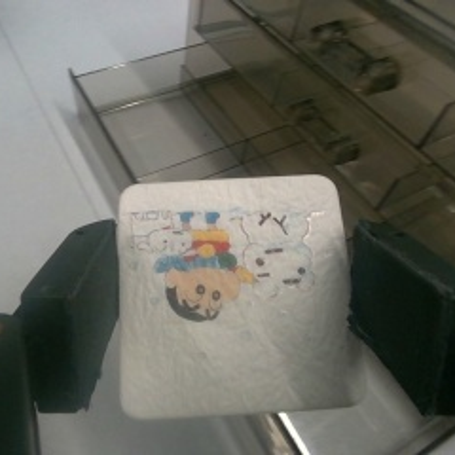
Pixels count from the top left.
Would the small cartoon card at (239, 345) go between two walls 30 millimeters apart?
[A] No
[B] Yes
[A] No

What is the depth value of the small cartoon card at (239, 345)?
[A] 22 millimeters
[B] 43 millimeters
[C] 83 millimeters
[C] 83 millimeters

